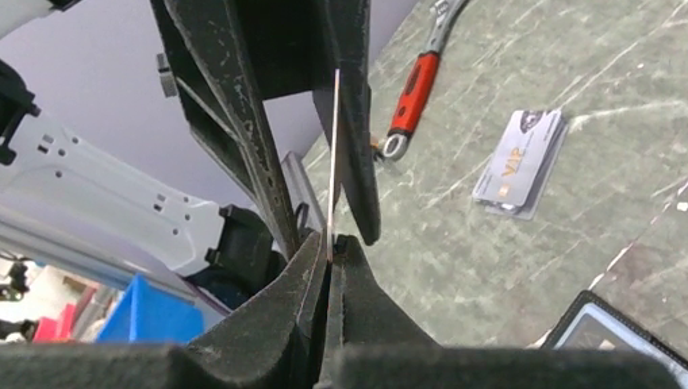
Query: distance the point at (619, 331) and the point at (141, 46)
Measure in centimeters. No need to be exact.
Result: Somewhere around 65 cm.
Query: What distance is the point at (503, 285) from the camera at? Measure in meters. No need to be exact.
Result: About 0.45 m from the camera.
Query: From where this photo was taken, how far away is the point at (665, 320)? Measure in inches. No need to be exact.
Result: The depth is 13 in.
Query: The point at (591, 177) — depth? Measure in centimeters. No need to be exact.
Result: I'd say 43 cm.
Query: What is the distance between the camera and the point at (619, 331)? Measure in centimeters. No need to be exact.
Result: About 35 cm from the camera.
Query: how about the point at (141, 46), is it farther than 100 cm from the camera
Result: No.
